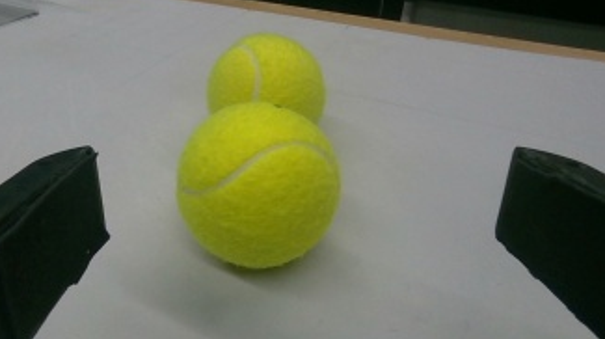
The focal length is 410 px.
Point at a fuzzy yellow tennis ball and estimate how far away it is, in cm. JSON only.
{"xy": [259, 176], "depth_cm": 13.6}
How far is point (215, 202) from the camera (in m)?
0.138
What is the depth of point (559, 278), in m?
0.075
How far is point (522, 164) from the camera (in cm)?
8.1
